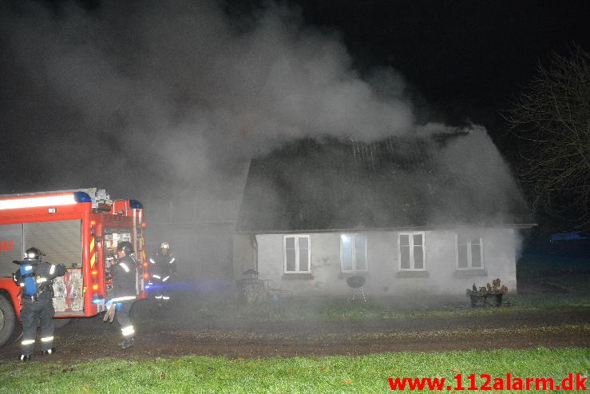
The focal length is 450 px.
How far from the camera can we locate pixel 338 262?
1524 centimetres

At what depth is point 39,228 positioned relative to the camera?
29.7ft

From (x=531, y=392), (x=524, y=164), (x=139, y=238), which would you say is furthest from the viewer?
(x=524, y=164)

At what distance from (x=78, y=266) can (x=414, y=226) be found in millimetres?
9977

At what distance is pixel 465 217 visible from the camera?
1482 cm

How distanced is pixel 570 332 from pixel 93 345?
931cm

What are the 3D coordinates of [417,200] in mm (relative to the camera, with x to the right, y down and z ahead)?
(4275, 111, 15500)

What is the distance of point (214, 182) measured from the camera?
17.7 meters

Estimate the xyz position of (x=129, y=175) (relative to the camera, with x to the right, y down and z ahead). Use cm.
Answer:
(-675, -88, 1822)

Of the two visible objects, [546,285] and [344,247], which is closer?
[344,247]

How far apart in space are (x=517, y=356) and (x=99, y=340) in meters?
7.71

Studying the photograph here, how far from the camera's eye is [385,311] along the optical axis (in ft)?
38.6

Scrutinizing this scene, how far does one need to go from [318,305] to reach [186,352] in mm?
5929

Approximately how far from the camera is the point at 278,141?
17812 mm

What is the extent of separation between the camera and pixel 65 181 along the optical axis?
22.0m

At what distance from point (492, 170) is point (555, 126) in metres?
2.74

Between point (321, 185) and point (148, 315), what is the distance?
7514mm

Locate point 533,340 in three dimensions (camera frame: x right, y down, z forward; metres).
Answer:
(4.35, 2.62, 8.13)

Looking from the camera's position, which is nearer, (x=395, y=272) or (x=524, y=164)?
(x=395, y=272)

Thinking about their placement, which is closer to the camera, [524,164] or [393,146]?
[393,146]

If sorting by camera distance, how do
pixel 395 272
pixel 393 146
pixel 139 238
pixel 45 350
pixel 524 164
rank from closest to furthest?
pixel 45 350
pixel 139 238
pixel 395 272
pixel 393 146
pixel 524 164

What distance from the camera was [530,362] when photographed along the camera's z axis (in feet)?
21.1

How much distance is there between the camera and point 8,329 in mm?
8711
